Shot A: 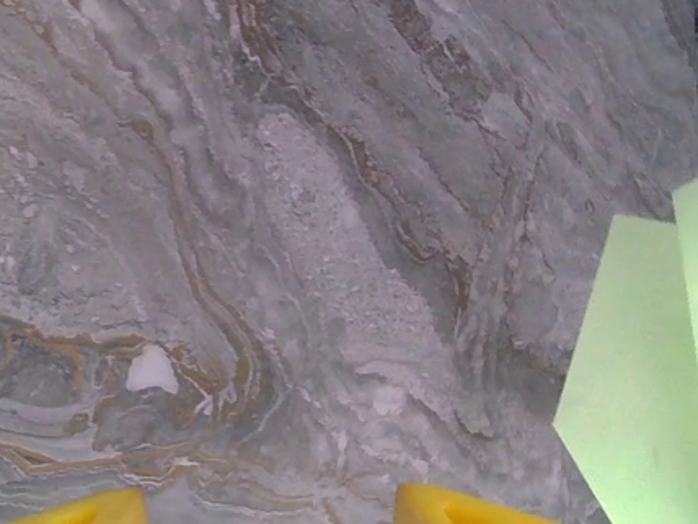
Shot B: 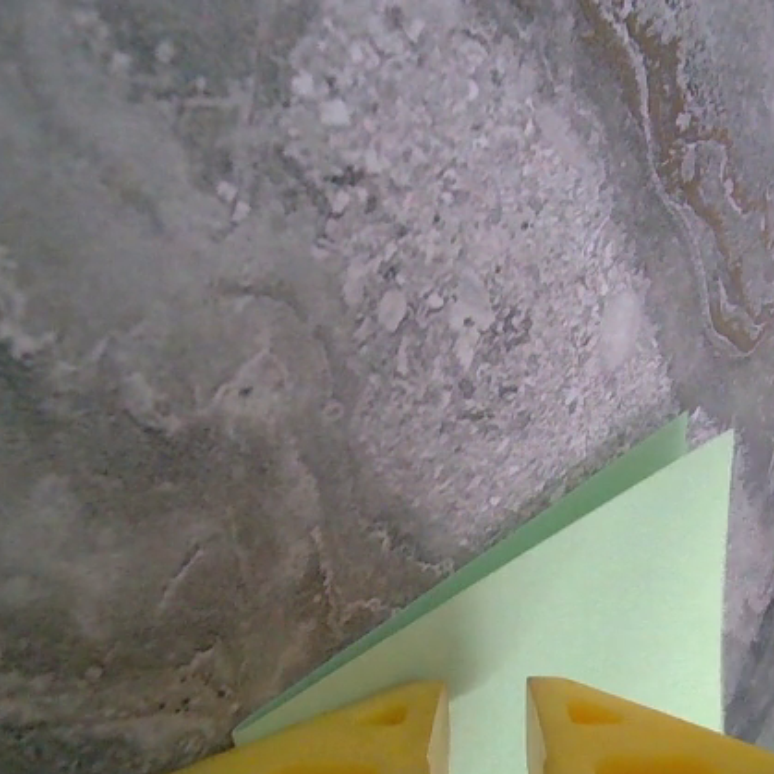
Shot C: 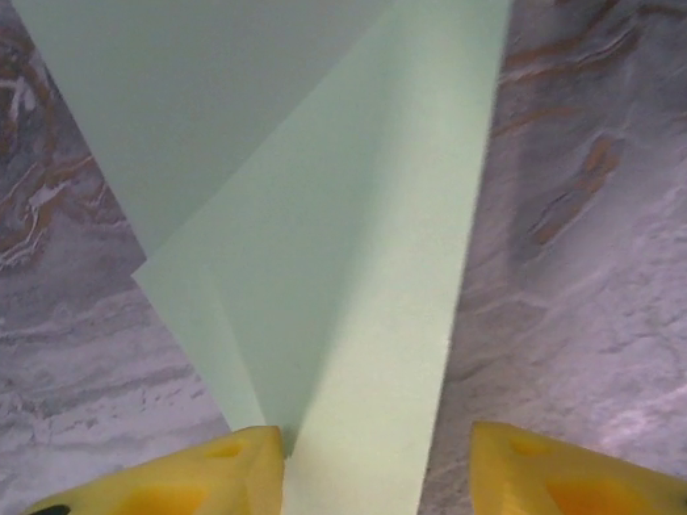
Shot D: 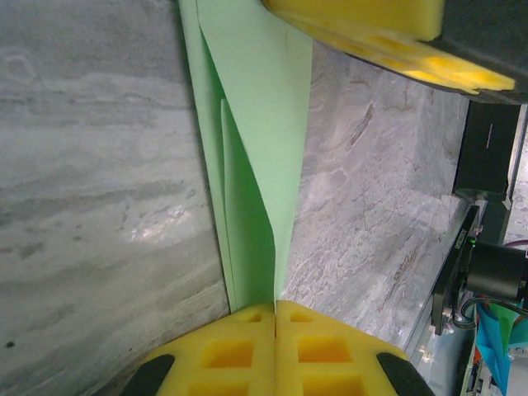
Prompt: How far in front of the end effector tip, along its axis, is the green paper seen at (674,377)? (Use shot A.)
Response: 0.146 m

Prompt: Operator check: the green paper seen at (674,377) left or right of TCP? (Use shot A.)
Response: right

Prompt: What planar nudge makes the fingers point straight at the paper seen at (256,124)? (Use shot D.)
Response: 0.004 m to the left / 0.054 m up

